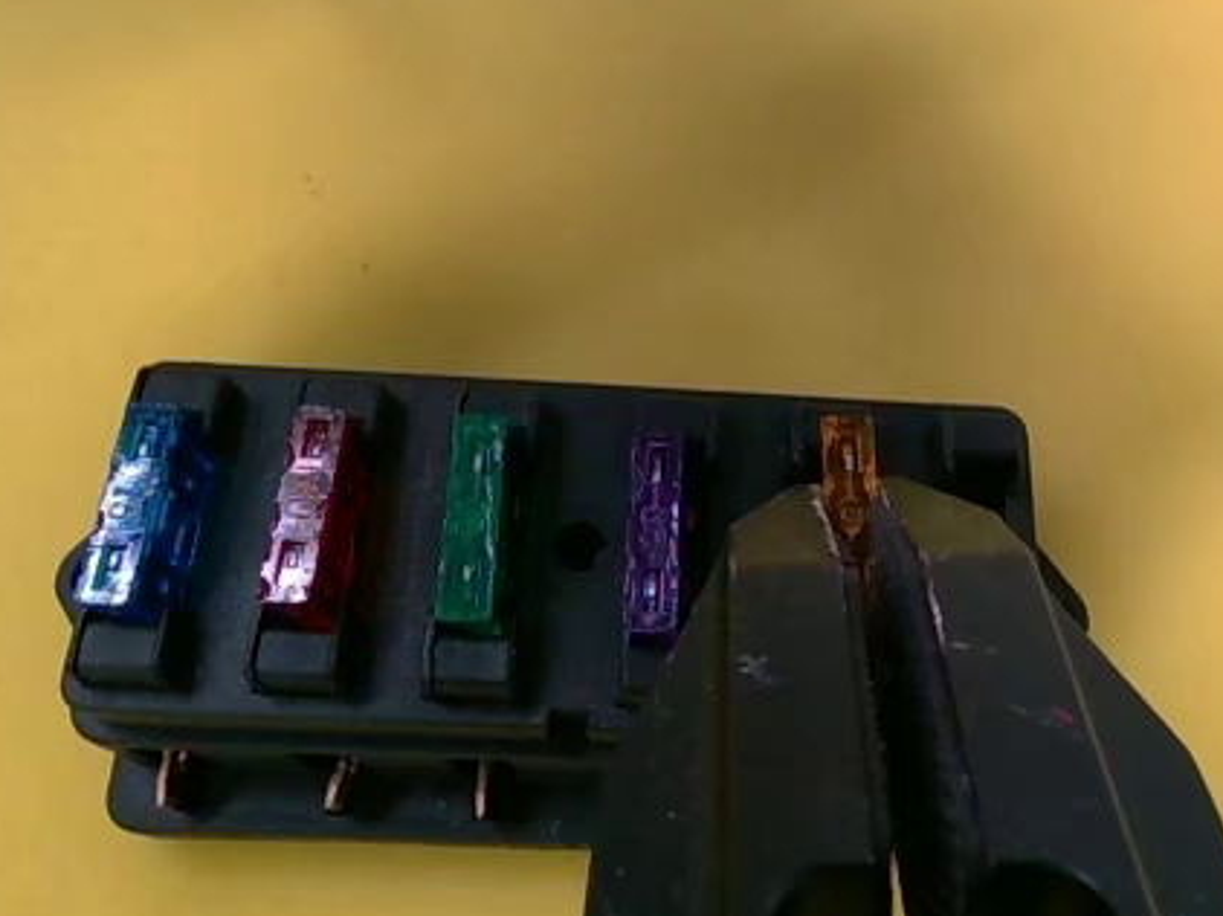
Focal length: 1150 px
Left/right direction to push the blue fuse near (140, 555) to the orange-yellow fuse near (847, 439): right.
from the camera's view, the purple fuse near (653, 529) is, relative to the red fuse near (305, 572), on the right.
